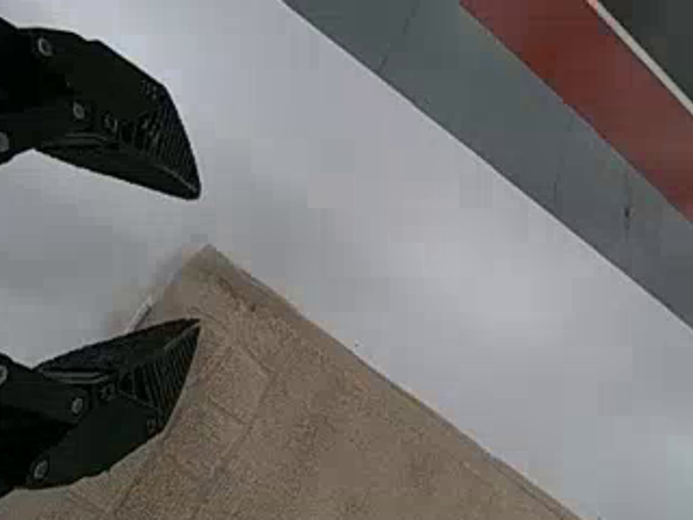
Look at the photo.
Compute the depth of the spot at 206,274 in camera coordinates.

25.6cm

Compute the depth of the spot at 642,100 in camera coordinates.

244.2cm

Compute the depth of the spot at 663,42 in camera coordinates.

276.7cm

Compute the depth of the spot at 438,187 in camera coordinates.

35.5cm

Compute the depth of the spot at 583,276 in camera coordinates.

40.9cm

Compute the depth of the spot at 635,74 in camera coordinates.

248.5cm

